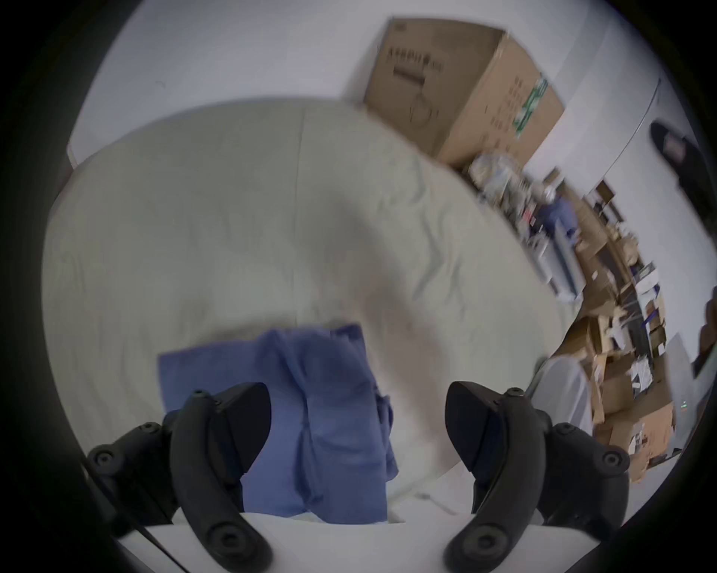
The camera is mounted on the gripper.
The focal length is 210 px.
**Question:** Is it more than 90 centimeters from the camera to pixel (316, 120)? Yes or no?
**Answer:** no

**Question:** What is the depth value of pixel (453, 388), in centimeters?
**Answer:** 9.7 centimeters

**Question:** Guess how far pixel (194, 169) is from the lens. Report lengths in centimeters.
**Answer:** 27.2 centimeters

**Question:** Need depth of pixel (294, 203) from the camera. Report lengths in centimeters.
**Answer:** 28.9 centimeters

